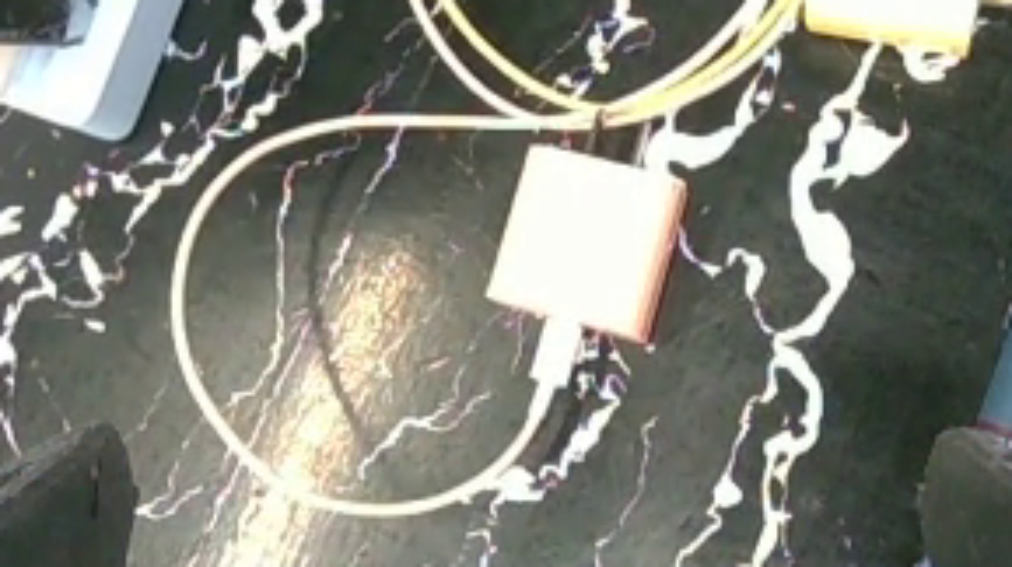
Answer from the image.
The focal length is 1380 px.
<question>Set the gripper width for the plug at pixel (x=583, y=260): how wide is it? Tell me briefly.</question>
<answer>42 millimeters wide.</answer>
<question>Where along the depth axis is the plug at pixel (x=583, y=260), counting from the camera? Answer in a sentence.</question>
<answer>That's 349 millimeters.</answer>
